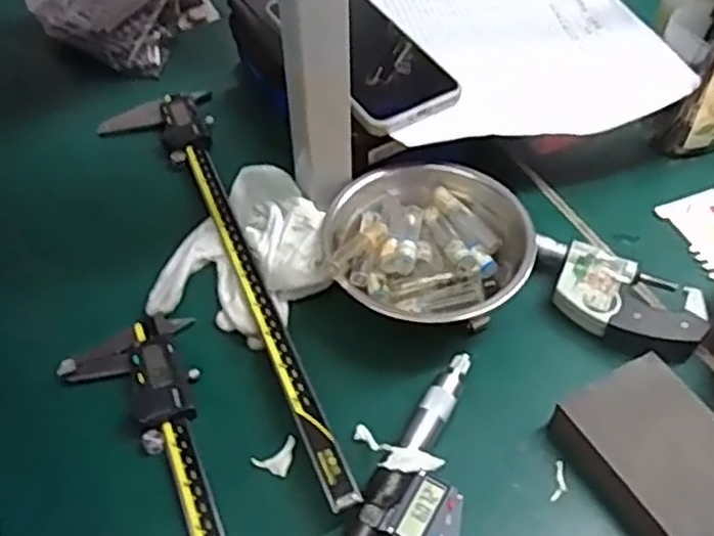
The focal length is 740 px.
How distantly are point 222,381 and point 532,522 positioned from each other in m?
0.194

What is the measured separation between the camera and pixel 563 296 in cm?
46.4

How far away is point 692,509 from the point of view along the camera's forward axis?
0.365m

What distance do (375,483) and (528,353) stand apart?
13.3cm

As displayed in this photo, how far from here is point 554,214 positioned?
0.536 m

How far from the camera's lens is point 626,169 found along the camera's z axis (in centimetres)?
57.8

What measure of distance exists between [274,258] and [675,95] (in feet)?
0.972

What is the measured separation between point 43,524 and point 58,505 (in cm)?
1.2

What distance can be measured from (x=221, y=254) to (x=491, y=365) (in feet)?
0.642

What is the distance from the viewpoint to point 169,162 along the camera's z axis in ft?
1.929

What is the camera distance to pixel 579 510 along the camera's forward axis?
1.293 feet

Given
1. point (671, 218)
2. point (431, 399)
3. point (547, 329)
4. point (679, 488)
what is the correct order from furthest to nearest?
point (671, 218) → point (547, 329) → point (431, 399) → point (679, 488)

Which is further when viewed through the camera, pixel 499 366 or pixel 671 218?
pixel 671 218

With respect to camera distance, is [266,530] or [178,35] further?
[178,35]

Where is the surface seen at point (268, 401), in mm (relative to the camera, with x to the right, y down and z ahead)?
(-52, 78, 435)

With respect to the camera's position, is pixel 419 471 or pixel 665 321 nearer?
pixel 419 471

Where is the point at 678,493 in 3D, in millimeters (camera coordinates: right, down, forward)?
(161, 113, 371)

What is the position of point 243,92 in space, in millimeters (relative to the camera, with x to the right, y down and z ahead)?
(-99, -154, 649)

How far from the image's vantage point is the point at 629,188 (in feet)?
1.845

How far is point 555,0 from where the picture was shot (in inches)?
23.72

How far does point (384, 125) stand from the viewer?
0.477 meters

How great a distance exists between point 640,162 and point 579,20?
0.122 meters

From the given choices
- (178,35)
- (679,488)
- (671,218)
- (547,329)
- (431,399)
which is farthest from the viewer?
(178,35)
